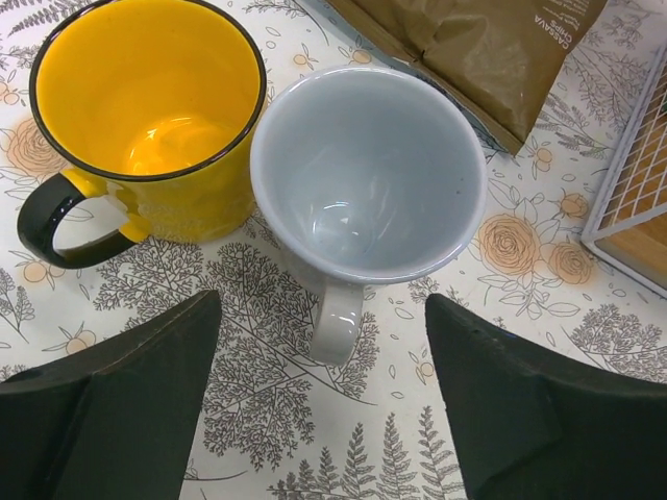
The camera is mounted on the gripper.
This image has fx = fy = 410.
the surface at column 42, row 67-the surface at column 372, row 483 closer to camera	the surface at column 42, row 67
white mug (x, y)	column 365, row 177
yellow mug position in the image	column 146, row 103
